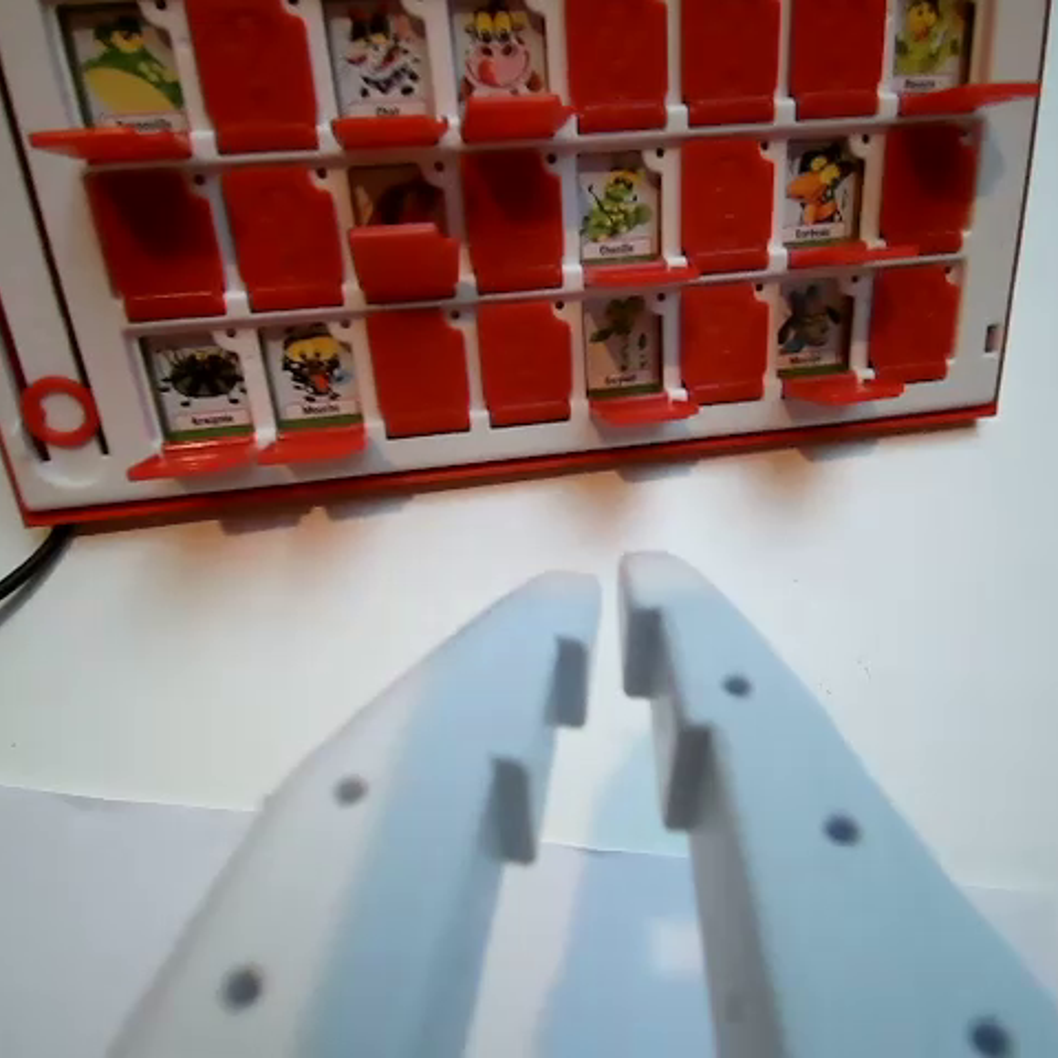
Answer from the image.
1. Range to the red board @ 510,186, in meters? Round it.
Roughly 0.21 meters from the viewpoint.
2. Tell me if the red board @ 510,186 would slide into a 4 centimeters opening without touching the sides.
Yes.
